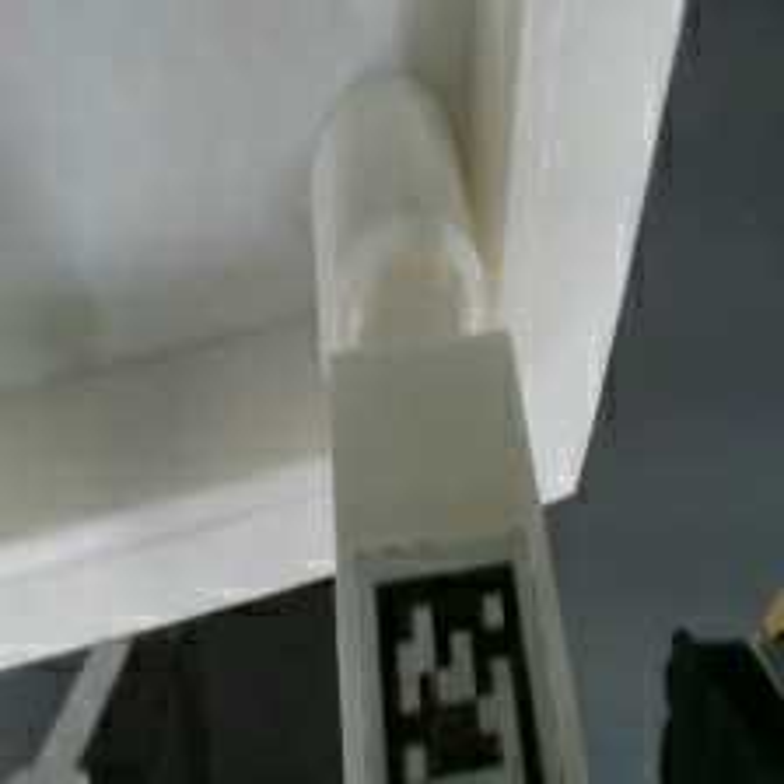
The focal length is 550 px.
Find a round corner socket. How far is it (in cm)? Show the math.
Location: (393, 194)
Edge pixels: (317, 232), (464, 198)
Apparent size = sqrt((464 - 317)^2 + (232 - 198)^2) = 151 px
Real size: about 2.9 cm
Depth = focal length * real size / apparent size = 550 * 2.9 / 151 = 10.6 cm
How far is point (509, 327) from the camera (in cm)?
11.5
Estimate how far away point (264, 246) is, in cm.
12.9
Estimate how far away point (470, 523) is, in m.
0.08
